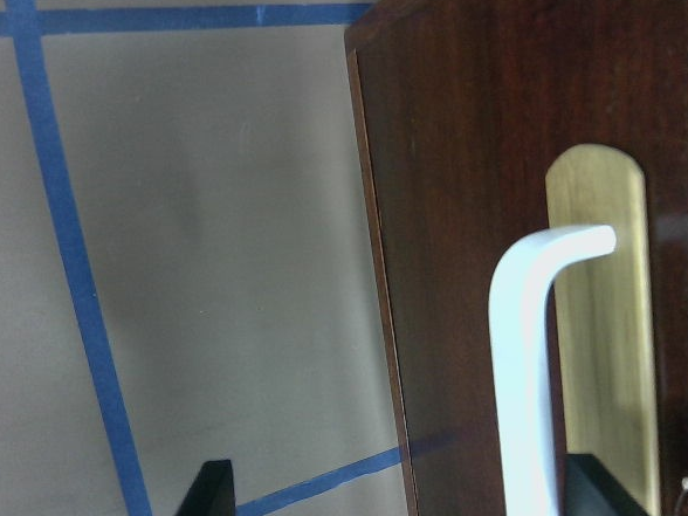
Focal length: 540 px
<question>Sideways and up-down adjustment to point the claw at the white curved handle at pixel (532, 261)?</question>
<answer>3.2cm to the right; 6.3cm up</answer>
